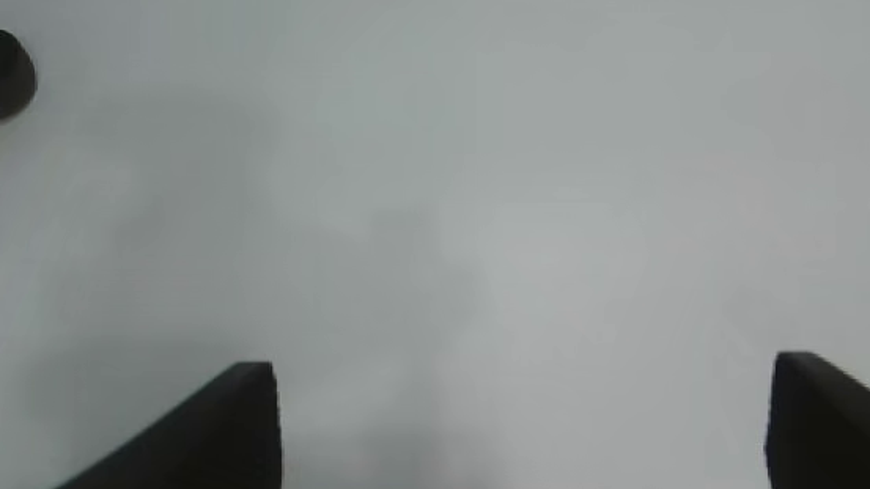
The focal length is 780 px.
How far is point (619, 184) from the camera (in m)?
0.407
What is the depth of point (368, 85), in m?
0.432
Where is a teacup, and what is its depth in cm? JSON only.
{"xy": [8, 71], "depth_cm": 39.4}
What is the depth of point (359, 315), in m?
0.372
